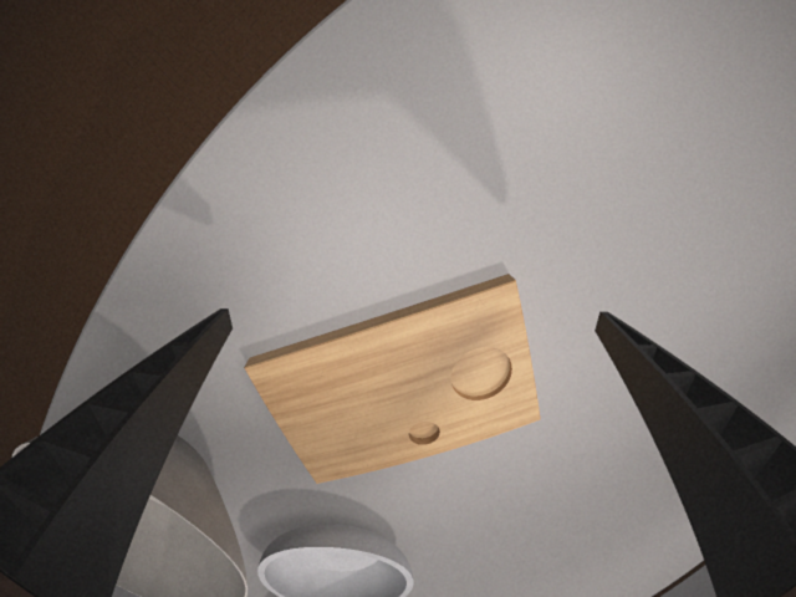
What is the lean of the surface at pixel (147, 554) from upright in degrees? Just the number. 29
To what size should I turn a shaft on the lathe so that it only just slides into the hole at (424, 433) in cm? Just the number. 1.4
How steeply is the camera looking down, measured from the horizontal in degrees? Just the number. 68
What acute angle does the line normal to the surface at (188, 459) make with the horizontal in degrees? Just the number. 33
